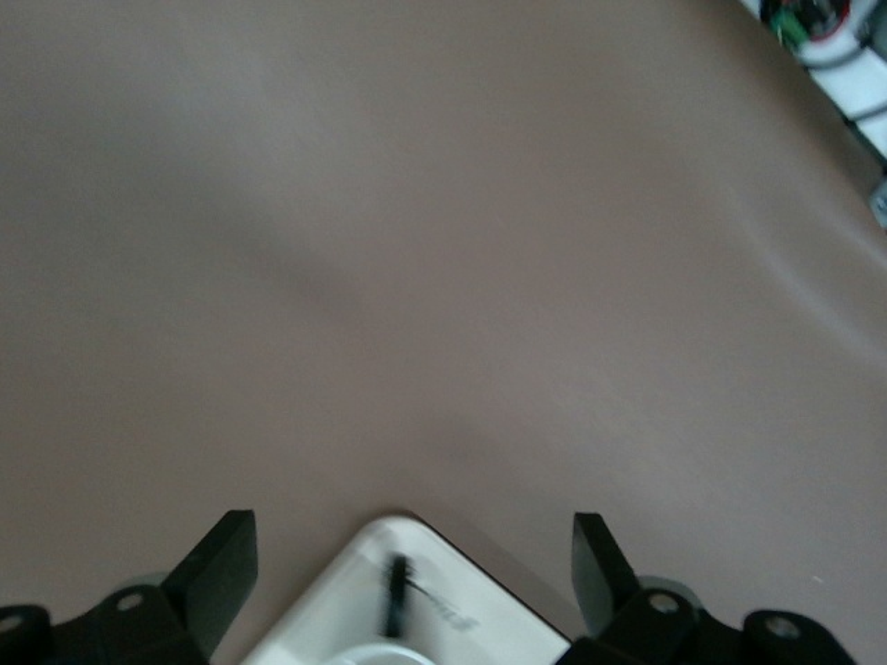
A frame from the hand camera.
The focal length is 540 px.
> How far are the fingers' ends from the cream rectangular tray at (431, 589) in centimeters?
28.0
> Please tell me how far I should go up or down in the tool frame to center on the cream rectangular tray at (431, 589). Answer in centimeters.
down 15.3
